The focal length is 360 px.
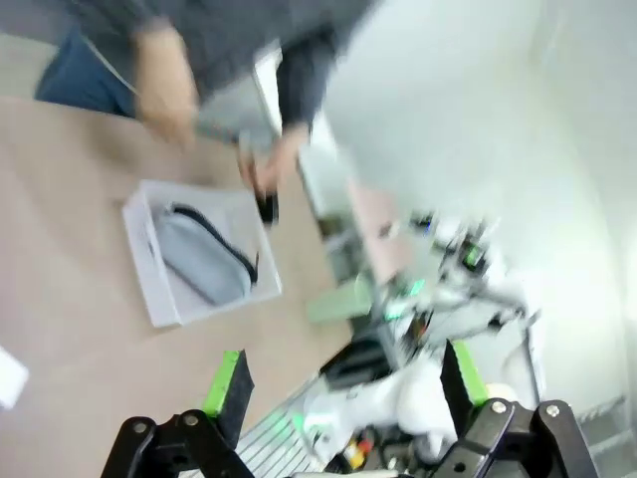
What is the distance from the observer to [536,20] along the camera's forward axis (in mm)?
2123

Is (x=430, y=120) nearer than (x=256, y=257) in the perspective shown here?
No

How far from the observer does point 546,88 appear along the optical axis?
8.371 feet

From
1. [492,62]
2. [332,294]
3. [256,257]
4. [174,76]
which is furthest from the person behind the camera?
[492,62]

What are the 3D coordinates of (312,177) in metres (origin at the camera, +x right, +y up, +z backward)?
(-0.029, 0.309, -1.656)

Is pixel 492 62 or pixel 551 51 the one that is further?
pixel 492 62

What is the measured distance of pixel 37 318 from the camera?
339mm

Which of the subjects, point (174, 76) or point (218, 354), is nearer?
point (174, 76)

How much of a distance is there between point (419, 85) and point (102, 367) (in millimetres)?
3170

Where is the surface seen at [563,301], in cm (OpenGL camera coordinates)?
(207.4, -47.9, -253.6)

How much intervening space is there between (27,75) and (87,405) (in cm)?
166.1

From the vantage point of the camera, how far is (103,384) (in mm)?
390

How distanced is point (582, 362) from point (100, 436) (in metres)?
3.394

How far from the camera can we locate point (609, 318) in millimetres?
2327

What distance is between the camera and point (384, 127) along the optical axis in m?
3.285

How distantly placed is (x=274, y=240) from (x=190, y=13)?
571 mm

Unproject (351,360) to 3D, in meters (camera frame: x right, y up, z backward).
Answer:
(0.219, -0.760, -2.270)

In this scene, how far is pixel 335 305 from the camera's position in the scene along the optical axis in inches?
35.88

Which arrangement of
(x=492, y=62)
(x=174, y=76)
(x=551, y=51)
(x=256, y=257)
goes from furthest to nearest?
(x=492, y=62)
(x=551, y=51)
(x=256, y=257)
(x=174, y=76)

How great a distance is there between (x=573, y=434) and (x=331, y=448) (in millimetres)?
1032

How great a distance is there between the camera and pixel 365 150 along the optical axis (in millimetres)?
3384

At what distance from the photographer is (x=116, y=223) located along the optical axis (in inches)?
19.78

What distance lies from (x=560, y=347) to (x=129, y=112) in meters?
3.317
